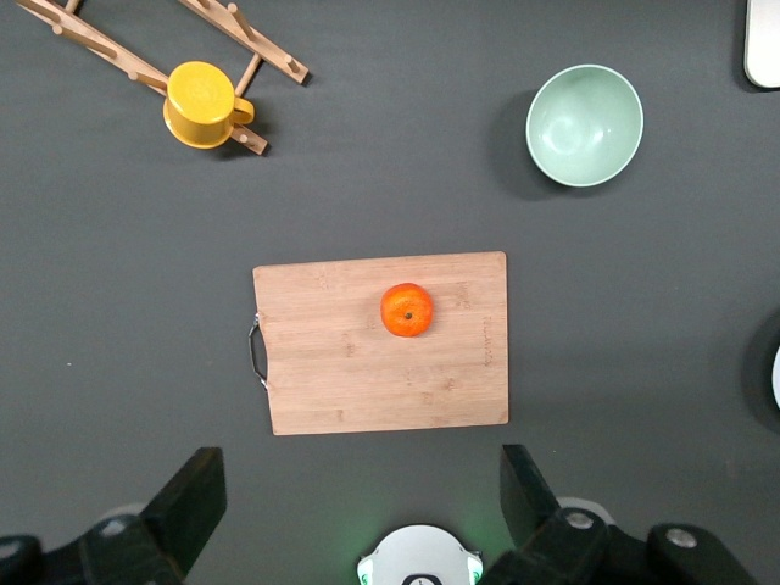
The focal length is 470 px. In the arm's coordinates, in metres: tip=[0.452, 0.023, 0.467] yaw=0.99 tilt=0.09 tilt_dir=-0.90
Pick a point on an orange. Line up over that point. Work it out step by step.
Orange: at (407, 304)
Going straight down, the gripper lands at: (394, 289)
Error right in the picture ≈ 0.016 m
Error up in the picture ≈ -0.015 m
Picture right, in the arm's axes = (cos(yaw), sin(yaw)) = (cos(0.99), sin(0.99)) = (0.549, 0.836)
Picture up, in the arm's axes = (-sin(yaw), cos(yaw)) = (-0.836, 0.549)
Move = error right · picture right + error up · picture up = 0.016 · (0.549, 0.836) + (-0.015) · (-0.836, 0.549) = (0.021, 0.005) m
New position = tip + move = (0.452, 0.023) + (0.021, 0.005) = (0.473, 0.028) m
Length of the move = √(0.021² + 0.005²) = 0.022 m
Already lined up (within 0.02 m)? 0.022 ≥ 0.02, so no
